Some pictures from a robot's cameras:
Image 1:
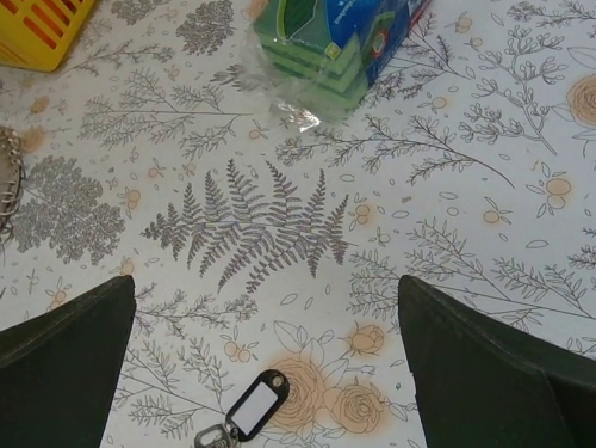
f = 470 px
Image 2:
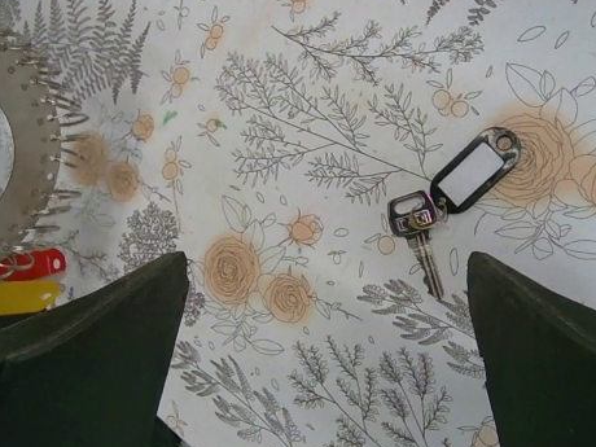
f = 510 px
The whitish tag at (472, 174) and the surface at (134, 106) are 0.228 m apart.
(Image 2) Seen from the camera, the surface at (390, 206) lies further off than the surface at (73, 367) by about 0.165 m.
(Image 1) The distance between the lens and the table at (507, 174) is 0.300 m.
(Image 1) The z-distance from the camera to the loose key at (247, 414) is 0.283 m.
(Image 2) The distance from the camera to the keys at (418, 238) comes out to 0.246 m.
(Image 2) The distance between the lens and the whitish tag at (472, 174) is 0.233 m.
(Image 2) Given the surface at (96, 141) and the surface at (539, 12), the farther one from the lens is the surface at (96, 141).
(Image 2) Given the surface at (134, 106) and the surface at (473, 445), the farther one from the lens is the surface at (134, 106).
